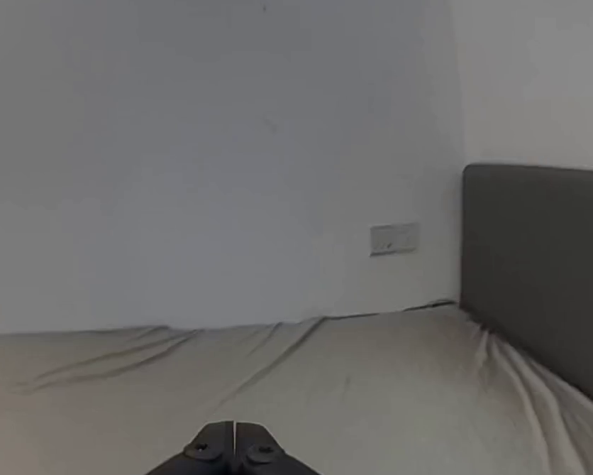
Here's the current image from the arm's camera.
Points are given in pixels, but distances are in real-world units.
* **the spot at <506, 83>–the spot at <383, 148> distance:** 0.4 meters
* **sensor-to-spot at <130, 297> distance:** 1.2 meters
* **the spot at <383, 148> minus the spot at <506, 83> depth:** 0.2 meters
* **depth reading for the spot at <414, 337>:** 1.2 meters
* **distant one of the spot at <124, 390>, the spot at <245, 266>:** the spot at <245, 266>
